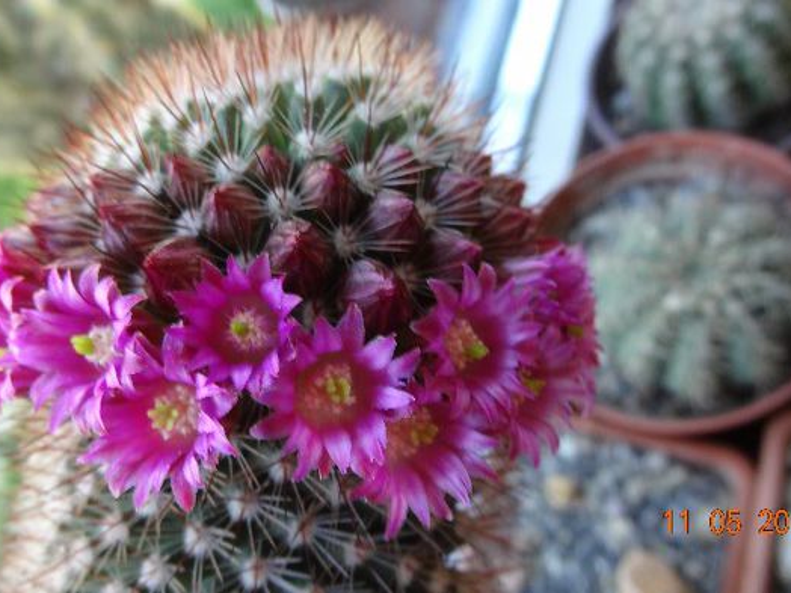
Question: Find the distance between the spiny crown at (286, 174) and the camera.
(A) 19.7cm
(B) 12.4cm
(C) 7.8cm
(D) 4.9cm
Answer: A

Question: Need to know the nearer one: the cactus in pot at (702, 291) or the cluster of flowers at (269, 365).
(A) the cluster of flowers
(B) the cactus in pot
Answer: A

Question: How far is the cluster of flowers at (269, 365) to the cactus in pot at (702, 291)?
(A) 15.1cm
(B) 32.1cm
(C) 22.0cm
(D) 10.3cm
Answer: A

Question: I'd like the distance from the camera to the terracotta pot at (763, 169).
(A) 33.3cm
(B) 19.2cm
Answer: A

